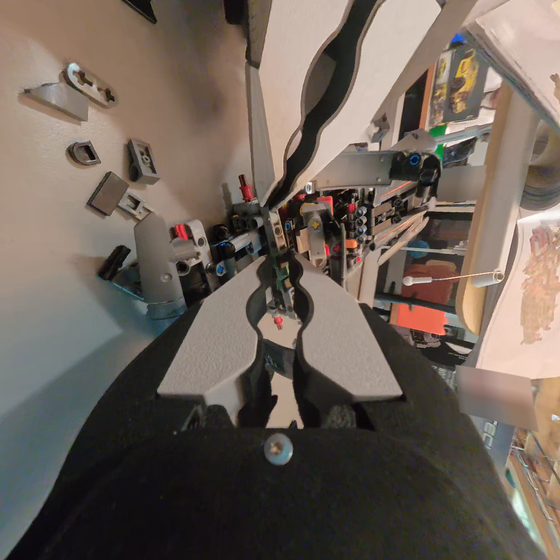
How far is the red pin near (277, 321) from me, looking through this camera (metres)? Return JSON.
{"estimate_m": 0.182}
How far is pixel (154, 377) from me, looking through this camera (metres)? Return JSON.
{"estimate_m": 0.067}
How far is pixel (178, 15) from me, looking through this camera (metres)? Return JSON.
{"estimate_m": 0.113}
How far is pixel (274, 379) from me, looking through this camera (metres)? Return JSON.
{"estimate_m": 0.247}
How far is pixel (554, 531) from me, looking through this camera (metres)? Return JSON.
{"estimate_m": 3.727}
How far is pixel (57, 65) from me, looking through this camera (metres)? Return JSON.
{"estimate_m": 0.082}
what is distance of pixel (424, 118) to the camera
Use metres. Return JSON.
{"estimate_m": 1.440}
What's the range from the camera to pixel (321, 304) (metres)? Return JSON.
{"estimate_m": 0.094}
